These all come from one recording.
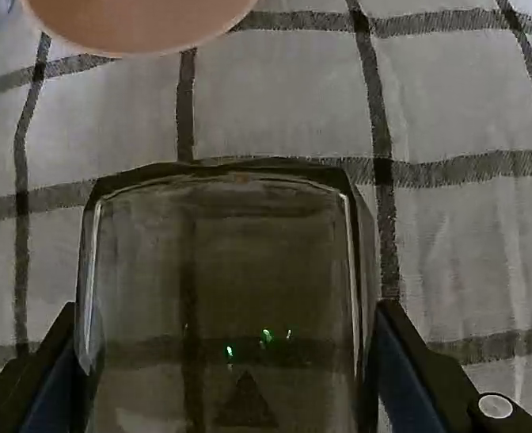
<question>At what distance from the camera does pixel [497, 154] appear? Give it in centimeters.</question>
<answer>Roughly 13.6 centimetres.</answer>
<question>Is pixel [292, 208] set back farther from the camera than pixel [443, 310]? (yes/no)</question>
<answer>No.</answer>
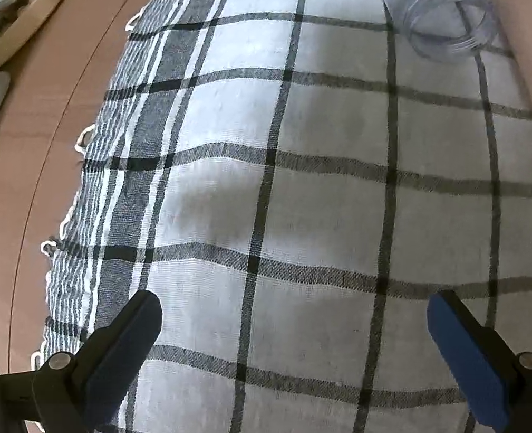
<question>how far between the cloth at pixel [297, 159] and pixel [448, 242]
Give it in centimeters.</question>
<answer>Roughly 8.3 centimetres.</answer>
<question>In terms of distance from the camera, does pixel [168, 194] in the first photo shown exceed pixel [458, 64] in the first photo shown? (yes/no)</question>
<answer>No.</answer>
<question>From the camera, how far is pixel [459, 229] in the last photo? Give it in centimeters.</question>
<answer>Pixel [459, 229] in the last photo sits about 13.4 centimetres away.</answer>
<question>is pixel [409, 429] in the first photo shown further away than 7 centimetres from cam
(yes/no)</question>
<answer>Yes.</answer>
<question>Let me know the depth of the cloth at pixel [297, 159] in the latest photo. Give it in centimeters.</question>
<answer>15.5 centimetres, roughly.</answer>
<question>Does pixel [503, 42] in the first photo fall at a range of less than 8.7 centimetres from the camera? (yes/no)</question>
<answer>No.</answer>
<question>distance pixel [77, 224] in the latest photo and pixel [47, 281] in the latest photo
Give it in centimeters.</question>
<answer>Best guess: 4.6 centimetres.</answer>
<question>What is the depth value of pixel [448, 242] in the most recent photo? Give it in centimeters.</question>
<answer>I'd estimate 13.4 centimetres.</answer>
